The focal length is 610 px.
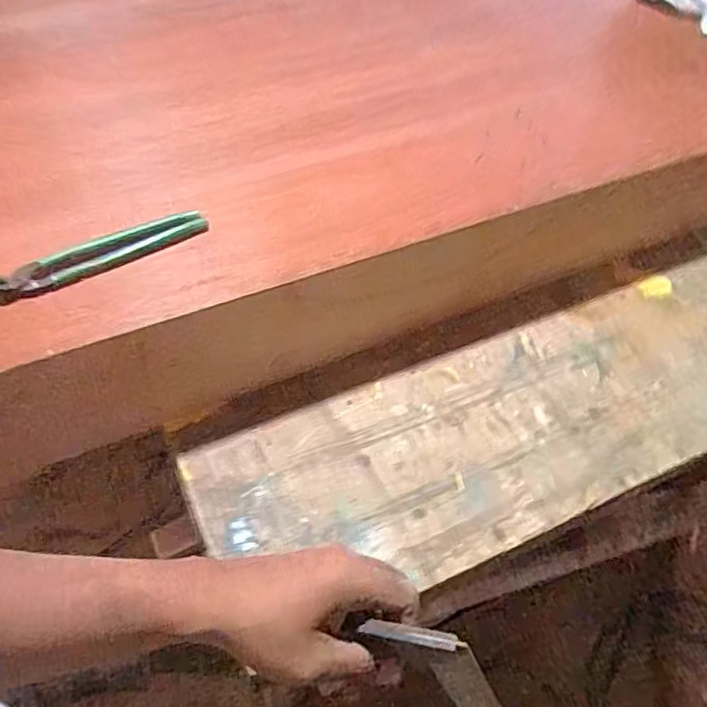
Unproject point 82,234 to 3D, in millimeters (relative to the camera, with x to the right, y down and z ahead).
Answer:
(-369, -161, 798)

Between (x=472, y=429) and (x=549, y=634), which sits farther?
(x=549, y=634)

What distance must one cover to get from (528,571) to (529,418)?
64.2 cm

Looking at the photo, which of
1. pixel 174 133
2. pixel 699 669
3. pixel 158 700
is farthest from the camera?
pixel 699 669

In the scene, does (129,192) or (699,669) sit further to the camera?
(699,669)

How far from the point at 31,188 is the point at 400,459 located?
0.670 meters

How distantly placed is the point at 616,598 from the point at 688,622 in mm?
170

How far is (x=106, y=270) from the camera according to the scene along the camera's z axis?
2.485 ft

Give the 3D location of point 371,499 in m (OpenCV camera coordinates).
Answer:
(0.021, 0.190, 0.811)

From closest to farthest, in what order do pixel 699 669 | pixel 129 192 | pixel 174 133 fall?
1. pixel 129 192
2. pixel 174 133
3. pixel 699 669

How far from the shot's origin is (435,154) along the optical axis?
98.6cm

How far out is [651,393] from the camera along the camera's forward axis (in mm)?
951

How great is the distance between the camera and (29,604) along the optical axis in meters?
0.379

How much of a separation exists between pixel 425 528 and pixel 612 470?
27.7 cm

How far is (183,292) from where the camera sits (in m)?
0.736

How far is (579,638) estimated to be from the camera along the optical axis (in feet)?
5.058

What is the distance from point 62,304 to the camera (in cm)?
71.5

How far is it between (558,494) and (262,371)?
0.431 meters

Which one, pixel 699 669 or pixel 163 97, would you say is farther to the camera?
pixel 699 669

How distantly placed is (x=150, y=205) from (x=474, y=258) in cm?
48.0

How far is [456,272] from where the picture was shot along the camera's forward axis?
92.3cm

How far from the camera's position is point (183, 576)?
0.401 meters

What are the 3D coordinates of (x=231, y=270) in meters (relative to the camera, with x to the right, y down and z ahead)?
(-0.158, -0.107, 0.767)
